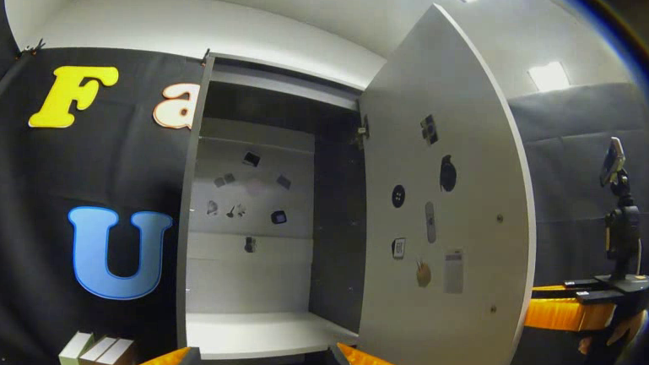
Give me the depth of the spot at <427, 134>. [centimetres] 44.1 cm
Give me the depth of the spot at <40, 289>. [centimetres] 37.8 cm
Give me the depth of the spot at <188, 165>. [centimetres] 38.5 cm
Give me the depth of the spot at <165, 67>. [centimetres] 82.4 cm
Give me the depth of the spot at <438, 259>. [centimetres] 37.6 cm
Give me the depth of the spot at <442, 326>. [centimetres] 32.3 cm
